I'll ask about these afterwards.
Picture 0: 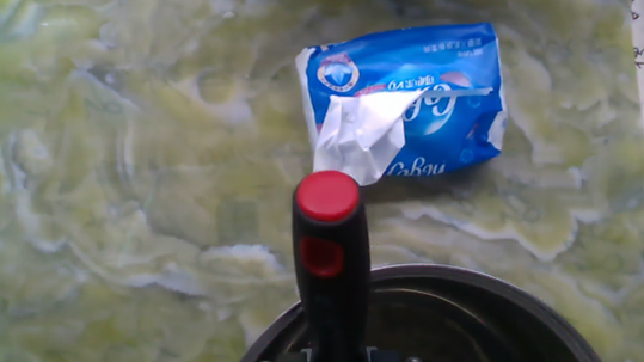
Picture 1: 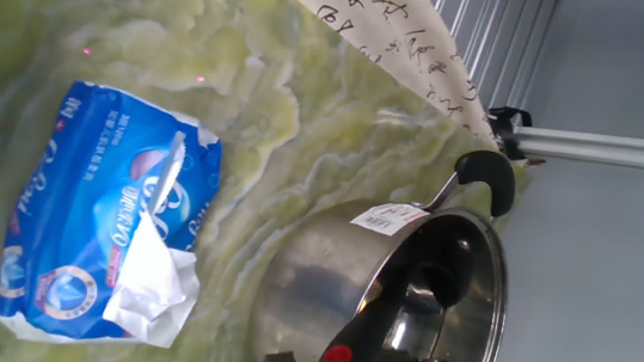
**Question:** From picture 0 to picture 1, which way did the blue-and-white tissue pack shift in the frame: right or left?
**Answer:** left

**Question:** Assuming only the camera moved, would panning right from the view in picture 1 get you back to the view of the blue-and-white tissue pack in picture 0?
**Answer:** no

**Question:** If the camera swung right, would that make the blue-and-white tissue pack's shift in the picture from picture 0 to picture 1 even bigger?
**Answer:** yes

